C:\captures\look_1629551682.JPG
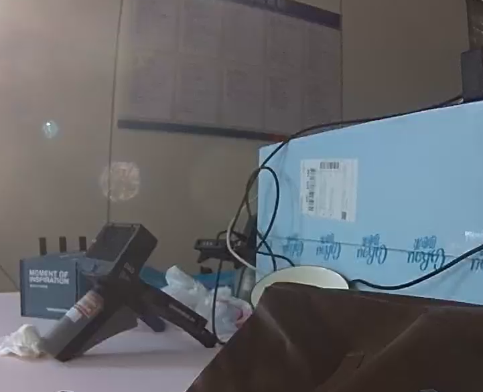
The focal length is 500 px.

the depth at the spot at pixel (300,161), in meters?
approx. 0.67 m
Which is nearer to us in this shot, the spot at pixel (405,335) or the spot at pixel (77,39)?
the spot at pixel (405,335)
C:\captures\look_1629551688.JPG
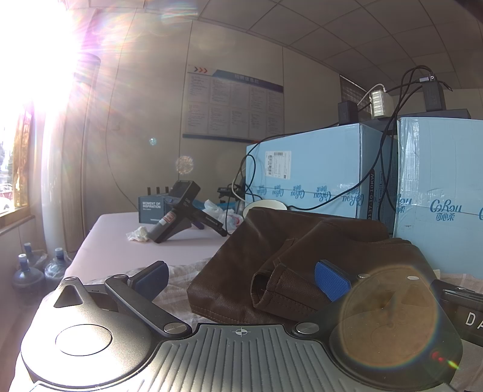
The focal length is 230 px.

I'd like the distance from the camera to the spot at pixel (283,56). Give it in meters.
approx. 2.46 m
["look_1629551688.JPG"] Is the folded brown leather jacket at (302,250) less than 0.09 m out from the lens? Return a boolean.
false
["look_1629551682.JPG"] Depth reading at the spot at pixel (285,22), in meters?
approx. 2.55 m
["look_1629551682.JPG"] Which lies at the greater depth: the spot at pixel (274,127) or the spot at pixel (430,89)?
the spot at pixel (430,89)
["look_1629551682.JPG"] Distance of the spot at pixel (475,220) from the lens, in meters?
approx. 0.39 m
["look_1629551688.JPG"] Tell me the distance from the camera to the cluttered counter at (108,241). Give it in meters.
approx. 0.49 m
